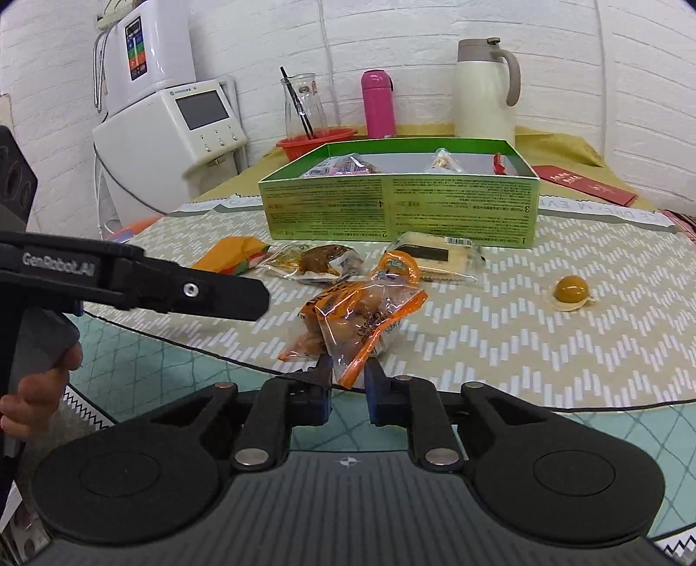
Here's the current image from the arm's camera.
Which one is closer to the lens, point (186, 162) or the red envelope @ (583, 183), in this image? Answer: the red envelope @ (583, 183)
Work out whether the green open box @ (398, 211) or the small orange cup snack @ (398, 266) is the more distant one. Answer: the green open box
distance from camera to the pink bottle @ (379, 105)? Answer: about 63.4 centimetres
How far off is the cream thermos jug @ (485, 87) from the pale wrapped bar @ (435, 257)? Answer: about 48.2 centimetres
Is the round yellow jelly @ (571, 290) or is the pale wrapped bar @ (435, 257) the farther one from the camera? Answer: the pale wrapped bar
Find the real distance, not the image one, between the round yellow jelly @ (571, 290) and the green open box @ (398, 211). Answer: about 17.2 centimetres
What's the straight distance from point (261, 413) over to the pink bottle @ (379, 105)? Answer: about 70.7 centimetres
what is distance of the orange pouch @ (233, 257) to the camera Answer: about 29.4 centimetres
